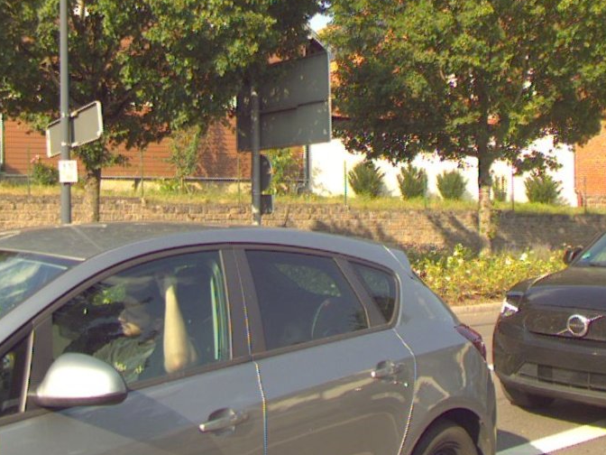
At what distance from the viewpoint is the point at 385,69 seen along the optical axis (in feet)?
59.7

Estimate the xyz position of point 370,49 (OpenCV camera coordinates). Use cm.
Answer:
(146, -385, 2040)

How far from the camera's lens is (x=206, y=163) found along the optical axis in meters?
28.3

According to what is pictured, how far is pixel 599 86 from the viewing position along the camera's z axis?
18973 millimetres

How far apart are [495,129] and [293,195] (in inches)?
351

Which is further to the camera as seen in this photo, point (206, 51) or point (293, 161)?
point (293, 161)

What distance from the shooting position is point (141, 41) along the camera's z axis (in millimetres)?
12603

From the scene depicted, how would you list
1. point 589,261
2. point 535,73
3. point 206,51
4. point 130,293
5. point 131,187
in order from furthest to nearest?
1. point 131,187
2. point 535,73
3. point 206,51
4. point 589,261
5. point 130,293

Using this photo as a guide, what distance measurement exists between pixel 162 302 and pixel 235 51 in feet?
29.9

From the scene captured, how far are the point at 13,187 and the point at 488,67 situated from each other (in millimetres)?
12667

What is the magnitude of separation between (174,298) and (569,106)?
18.9m

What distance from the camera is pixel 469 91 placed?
18.7 metres

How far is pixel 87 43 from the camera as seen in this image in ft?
43.8

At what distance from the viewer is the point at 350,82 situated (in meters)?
19.0

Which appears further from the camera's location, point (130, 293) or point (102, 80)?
point (102, 80)

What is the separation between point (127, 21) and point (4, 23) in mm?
1852

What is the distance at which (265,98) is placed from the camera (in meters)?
15.4

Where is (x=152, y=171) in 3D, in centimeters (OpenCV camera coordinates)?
(-466, -168, 2729)

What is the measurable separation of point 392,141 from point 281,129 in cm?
494

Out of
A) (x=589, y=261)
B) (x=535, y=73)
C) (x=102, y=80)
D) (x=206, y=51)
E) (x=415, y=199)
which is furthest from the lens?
(x=415, y=199)

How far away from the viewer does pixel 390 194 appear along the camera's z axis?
31.6 metres

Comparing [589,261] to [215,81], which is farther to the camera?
[215,81]

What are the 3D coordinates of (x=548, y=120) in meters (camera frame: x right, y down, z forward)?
(5.39, -2.31, 20.82)
